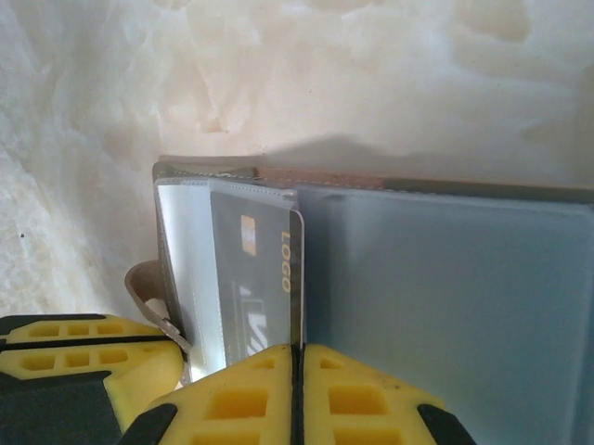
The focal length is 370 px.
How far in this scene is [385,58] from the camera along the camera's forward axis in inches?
3.26

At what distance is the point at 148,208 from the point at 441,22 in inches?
5.22

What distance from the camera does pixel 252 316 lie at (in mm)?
120

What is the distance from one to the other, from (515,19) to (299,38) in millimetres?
50

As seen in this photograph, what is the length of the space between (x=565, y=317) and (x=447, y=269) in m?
0.023

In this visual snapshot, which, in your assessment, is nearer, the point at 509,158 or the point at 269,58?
the point at 509,158

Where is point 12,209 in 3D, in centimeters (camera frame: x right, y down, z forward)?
(-22.9, -1.3, 29.1)

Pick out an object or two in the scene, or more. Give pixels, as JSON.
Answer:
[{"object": "clear plastic sleeve", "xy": [190, 278]}]

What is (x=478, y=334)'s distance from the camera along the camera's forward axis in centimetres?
8.0

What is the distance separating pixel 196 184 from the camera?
0.126m

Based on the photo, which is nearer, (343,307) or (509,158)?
(509,158)

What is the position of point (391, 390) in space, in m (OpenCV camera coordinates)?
(0.017, 0.031, 0.067)

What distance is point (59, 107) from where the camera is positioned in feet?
0.641

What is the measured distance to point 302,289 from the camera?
3.99 inches

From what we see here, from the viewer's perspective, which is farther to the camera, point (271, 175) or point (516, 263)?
point (271, 175)

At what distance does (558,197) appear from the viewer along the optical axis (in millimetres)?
68

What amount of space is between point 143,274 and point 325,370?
0.387ft

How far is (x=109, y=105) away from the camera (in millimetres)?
163
